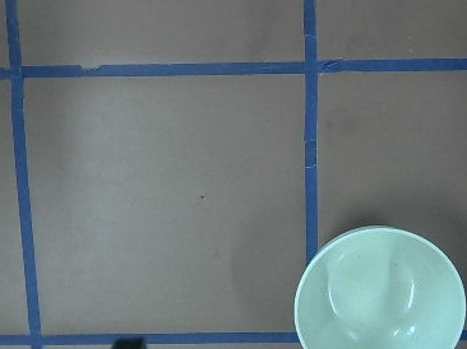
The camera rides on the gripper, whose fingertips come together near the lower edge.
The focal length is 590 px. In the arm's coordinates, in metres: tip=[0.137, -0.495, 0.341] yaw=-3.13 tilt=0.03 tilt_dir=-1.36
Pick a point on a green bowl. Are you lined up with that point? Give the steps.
Green bowl: pixel (382, 294)
Spot straight below the gripper: (298, 168)
Offset right in the image ≈ 0.070 m
Offset up in the image ≈ -0.113 m
Image right, in the arm's axes = (cos(yaw), sin(yaw)) = (cos(-3.13), sin(-3.13)) = (-1.000, -0.012)
Image up, in the arm's axes = (-sin(yaw), cos(yaw)) = (0.012, -1.000)
Move = offset right * image right + offset up * image up = 0.070 * (-1.000, -0.012) + (-0.113) * (0.012, -1.000) = (-0.071, 0.112) m
Target = tip + move = (0.137, -0.495) + (-0.071, 0.112) = (0.066, -0.383) m
Length of the move = sqrt((-0.071)^2 + 0.112^2) = 0.133 m
Lined up (within 0.02 m)? 0.133 >= 0.02, so no
